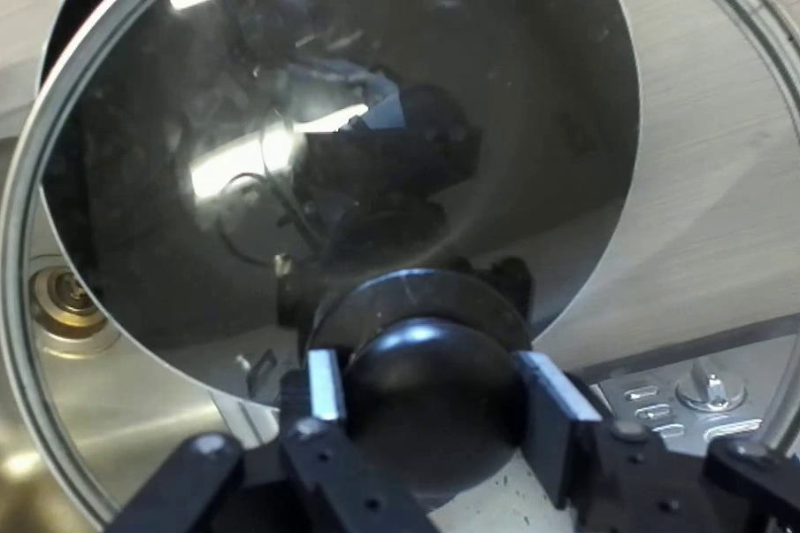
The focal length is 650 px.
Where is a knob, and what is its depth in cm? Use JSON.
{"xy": [711, 390], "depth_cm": 33.3}
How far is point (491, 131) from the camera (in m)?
0.19
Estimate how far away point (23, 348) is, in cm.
21.5
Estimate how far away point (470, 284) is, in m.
0.17
